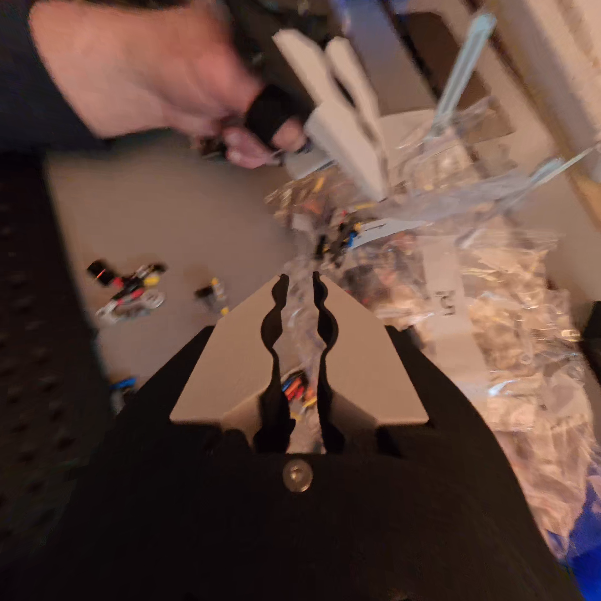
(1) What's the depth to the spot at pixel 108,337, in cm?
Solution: 22.6 centimetres
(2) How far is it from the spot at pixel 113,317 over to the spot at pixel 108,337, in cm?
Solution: 1.9 centimetres
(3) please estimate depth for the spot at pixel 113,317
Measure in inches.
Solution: 8.8 inches
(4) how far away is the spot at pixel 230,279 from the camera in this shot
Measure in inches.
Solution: 10.2 inches
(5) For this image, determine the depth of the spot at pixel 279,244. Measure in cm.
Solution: 27.8 centimetres
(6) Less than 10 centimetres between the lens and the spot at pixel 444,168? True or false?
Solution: false
